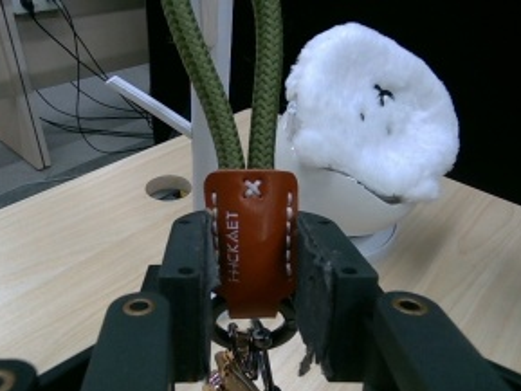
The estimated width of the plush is 0.144 m.
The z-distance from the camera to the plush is 0.297 m.
